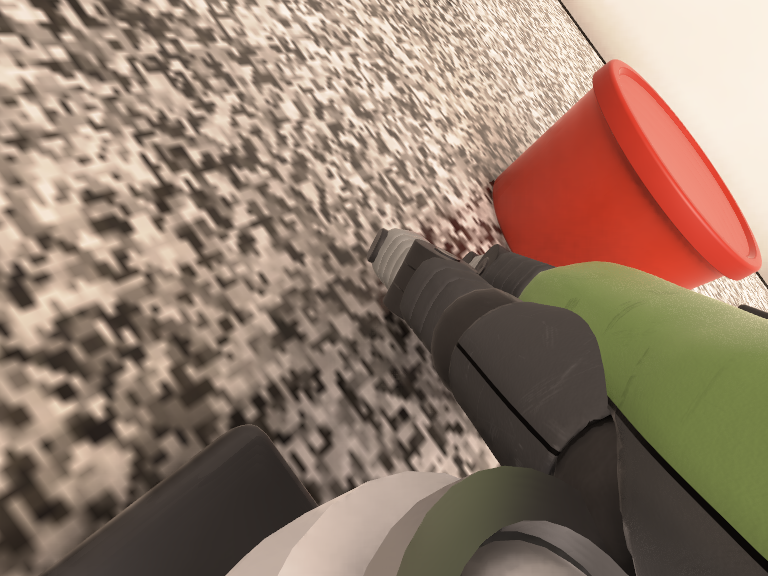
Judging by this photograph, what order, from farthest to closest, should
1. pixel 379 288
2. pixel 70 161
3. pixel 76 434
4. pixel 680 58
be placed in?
pixel 680 58 > pixel 379 288 > pixel 70 161 > pixel 76 434

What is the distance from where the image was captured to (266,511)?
121mm

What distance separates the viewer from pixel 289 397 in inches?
6.28

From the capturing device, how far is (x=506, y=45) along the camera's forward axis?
0.447m

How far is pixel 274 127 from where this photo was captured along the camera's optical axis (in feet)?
0.695

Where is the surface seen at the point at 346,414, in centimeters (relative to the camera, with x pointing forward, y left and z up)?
(17.0, 0.9, -3.1)

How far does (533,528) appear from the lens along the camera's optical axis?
0.255ft

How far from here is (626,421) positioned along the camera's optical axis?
81mm

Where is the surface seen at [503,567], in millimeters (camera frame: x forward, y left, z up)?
(69, -12, -28)

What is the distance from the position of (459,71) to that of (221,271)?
0.772 ft

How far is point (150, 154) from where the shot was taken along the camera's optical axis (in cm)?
16.8

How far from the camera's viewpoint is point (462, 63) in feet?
1.205

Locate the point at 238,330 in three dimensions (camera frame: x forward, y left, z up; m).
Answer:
(0.159, 0.034, -0.010)

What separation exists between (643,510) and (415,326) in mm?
77

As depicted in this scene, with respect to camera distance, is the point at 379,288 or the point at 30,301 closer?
the point at 30,301

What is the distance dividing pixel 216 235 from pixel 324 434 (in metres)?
0.056

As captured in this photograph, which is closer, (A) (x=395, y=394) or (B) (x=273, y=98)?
(A) (x=395, y=394)

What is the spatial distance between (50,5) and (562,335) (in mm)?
151

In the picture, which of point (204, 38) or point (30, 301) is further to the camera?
point (204, 38)

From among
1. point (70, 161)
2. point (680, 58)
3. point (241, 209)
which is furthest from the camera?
point (680, 58)

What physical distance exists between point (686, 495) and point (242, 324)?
0.114m

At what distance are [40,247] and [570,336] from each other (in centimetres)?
10.2

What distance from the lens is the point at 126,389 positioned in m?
0.131
